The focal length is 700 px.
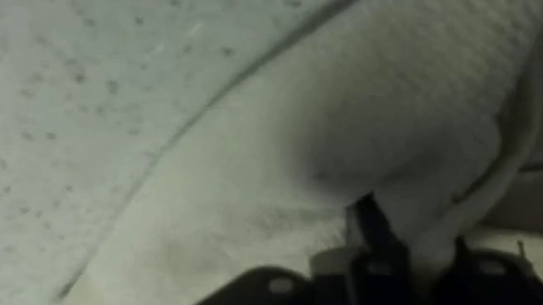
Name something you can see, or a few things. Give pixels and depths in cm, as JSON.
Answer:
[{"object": "cloth", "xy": [219, 213], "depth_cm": 17.5}]

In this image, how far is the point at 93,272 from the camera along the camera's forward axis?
0.630ft

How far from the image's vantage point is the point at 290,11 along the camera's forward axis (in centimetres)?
13.1

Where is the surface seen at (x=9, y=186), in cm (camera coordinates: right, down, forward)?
(-6.0, 0.8, 16.1)

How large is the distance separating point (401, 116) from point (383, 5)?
0.03 meters

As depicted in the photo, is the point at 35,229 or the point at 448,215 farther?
the point at 35,229

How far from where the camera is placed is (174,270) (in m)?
0.19

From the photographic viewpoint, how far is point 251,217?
0.18 m

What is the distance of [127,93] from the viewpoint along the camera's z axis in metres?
0.14

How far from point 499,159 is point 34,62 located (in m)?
0.10

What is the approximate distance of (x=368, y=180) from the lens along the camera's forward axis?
159 millimetres

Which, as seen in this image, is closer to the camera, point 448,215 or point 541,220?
point 448,215

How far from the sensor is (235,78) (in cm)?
14.3

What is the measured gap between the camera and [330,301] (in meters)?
0.13

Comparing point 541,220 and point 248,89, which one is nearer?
point 248,89

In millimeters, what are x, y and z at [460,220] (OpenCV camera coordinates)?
(42, 15, 155)

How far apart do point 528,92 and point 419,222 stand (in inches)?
1.45

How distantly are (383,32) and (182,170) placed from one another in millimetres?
57
